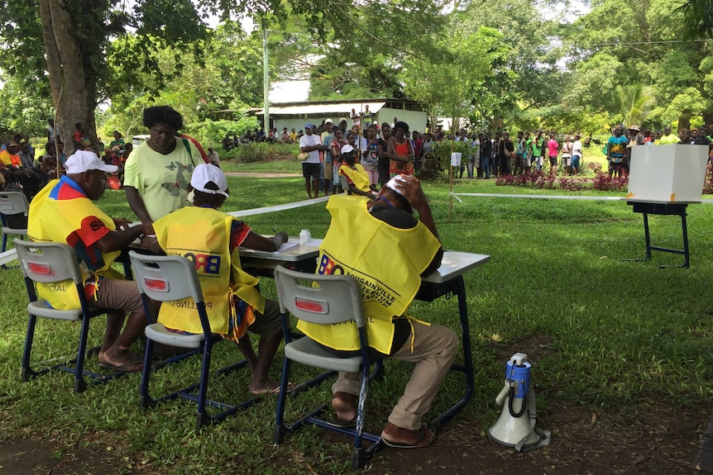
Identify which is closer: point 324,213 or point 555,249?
point 555,249

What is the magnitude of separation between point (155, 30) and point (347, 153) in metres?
4.92

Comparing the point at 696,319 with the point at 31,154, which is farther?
the point at 31,154

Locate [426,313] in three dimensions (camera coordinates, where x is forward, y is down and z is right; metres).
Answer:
(5.18, 0.68, 0.63)

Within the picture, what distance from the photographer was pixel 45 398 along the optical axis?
3.76m

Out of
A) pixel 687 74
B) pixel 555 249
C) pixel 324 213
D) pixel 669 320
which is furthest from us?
pixel 687 74

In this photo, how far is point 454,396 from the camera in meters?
3.65

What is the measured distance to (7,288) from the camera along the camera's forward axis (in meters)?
6.45

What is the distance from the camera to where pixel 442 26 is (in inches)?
460

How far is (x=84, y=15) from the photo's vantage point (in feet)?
32.6

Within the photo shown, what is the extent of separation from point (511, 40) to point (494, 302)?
3079cm

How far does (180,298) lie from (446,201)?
9.87 m

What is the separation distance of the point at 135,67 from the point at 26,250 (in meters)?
9.52

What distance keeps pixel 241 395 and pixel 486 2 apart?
33684 mm

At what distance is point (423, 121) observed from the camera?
3575cm

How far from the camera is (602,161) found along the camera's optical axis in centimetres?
2605

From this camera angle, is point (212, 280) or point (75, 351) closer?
point (212, 280)

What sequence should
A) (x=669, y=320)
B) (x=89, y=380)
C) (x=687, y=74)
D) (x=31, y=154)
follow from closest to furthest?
(x=89, y=380)
(x=669, y=320)
(x=31, y=154)
(x=687, y=74)

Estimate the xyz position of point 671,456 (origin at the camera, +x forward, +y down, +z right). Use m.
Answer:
(2.95, 1.12, 1.61)

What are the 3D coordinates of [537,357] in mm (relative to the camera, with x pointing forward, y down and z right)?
(4230, 880, 1327)

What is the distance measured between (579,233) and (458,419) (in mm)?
6366

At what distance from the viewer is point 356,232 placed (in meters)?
2.85

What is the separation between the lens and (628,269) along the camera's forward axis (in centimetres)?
651
